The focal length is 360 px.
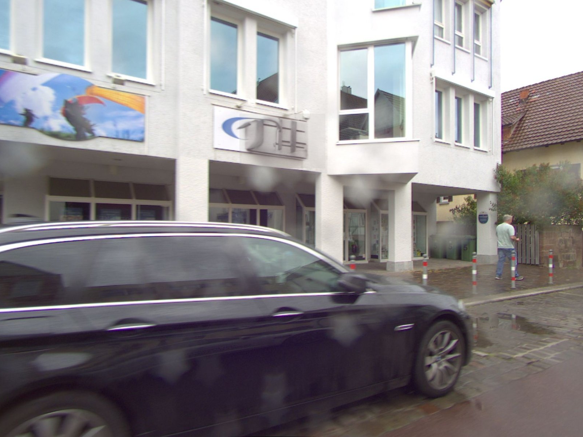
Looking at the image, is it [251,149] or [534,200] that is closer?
[251,149]

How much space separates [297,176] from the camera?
39.0ft

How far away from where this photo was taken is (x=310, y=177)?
1239 centimetres

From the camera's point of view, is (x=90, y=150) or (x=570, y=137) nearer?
(x=90, y=150)

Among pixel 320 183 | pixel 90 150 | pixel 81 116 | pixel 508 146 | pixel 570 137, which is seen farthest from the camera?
pixel 508 146

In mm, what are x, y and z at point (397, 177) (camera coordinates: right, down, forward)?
(3401, -1274, 11813)

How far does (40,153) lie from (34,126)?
2.13m

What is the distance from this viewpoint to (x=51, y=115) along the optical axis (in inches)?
265

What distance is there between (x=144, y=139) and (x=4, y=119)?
2482 mm

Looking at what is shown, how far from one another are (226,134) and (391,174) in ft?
17.4

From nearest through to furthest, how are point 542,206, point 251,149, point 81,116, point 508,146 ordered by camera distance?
point 81,116
point 251,149
point 542,206
point 508,146

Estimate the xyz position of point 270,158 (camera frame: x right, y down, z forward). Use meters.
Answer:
(-0.56, -1.49, 9.24)

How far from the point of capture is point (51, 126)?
6.69m

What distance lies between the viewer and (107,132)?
7.28m

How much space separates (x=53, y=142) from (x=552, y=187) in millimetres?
16037

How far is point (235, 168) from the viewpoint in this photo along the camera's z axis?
10406 millimetres

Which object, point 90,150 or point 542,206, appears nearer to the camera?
point 90,150

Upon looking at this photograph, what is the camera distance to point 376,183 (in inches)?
451

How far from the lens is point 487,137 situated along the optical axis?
15.1 metres

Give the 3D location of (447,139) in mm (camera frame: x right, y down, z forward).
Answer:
(5730, -2808, 13569)

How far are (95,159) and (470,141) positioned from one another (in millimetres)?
13263

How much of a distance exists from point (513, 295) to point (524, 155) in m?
17.7

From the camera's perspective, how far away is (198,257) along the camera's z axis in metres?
2.39
